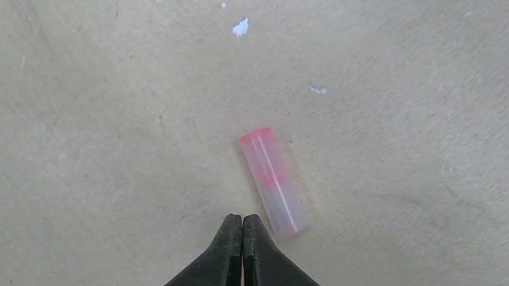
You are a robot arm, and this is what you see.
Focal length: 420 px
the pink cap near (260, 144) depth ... 6 in
